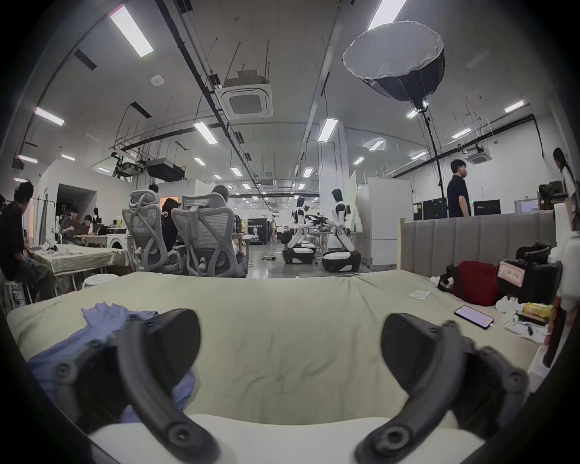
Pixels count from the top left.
What's the camera's distance to point x=315, y=287?
(A) 1 foot
(B) 3 feet
(C) 2 feet
(D) 4 feet
(B) 3 feet

which is deeper point x=290, y=114 or point x=209, y=97
(A) point x=290, y=114
(B) point x=209, y=97
(A) point x=290, y=114

Estimate depth: point x=278, y=368. Use feet. No need to be exact.
1 foot.

How far back from the lens is point x=404, y=140?
(A) 6 feet
(B) 4 feet
(C) 20 feet
(D) 11 feet
(C) 20 feet

Tell me if point x=144, y=220 is nearer to the camera than 3 feet.
(A) Yes
(B) No
(B) No

